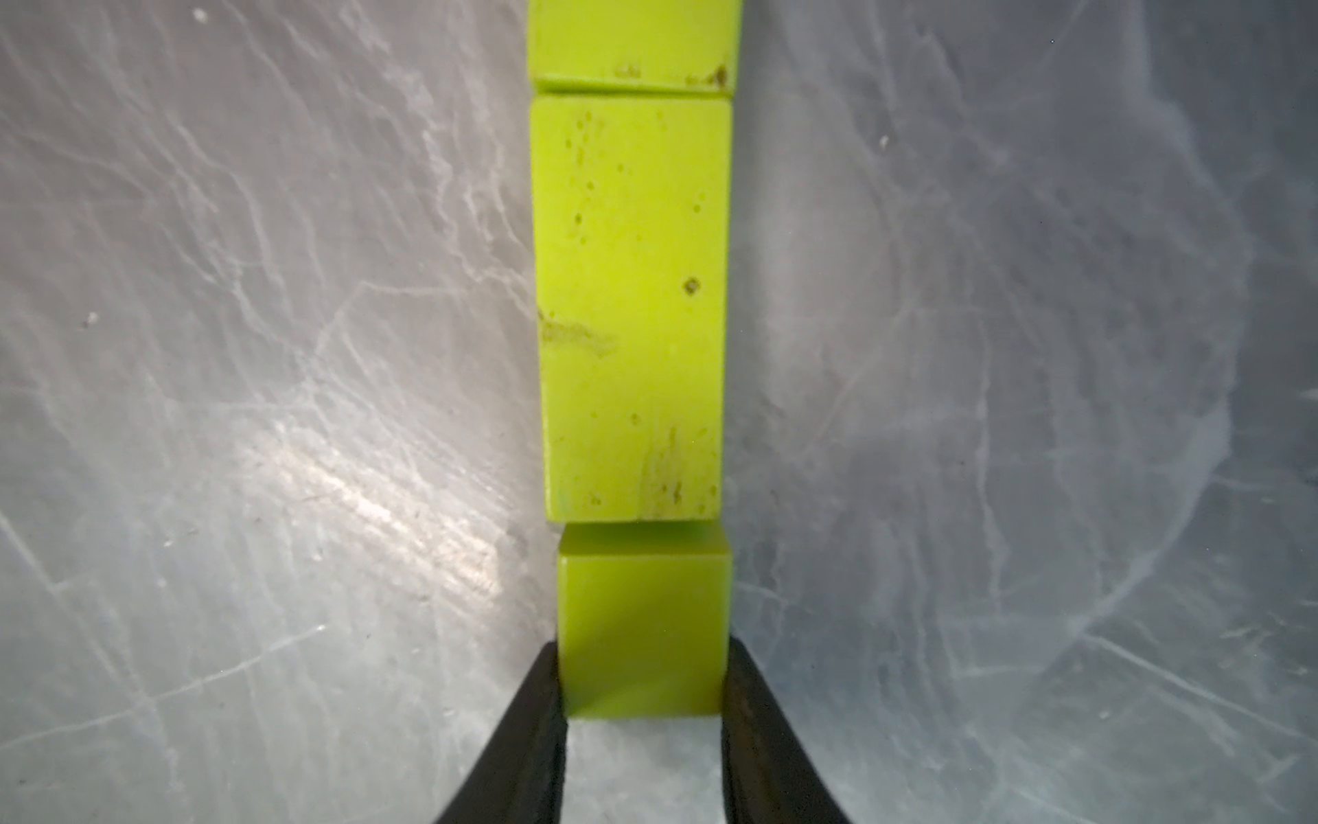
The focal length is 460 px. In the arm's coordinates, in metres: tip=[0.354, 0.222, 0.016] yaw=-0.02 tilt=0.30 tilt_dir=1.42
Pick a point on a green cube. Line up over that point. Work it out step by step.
Green cube: at (646, 614)
Where the gripper would land: (647, 666)
Error right in the image ≈ -0.001 m
Error up in the image ≈ 0.019 m
Image right, in the arm's axes = (cos(yaw), sin(yaw)) = (cos(-0.02), sin(-0.02)) = (1.000, -0.020)
Image up, in the arm's axes = (-sin(yaw), cos(yaw)) = (0.020, 1.000)
Move = error right × image right + error up × image up = -0.001 × (1.000, -0.020) + 0.019 × (0.020, 1.000) = (-0.001, 0.019) m
New position = tip + move = (0.354, 0.222) + (-0.001, 0.019) = (0.353, 0.241) m
Distance to move = √((-0.001)² + 0.019²) = 0.019 m
Lined up already (within 0.02 m)? 0.019 < 0.02, so yes
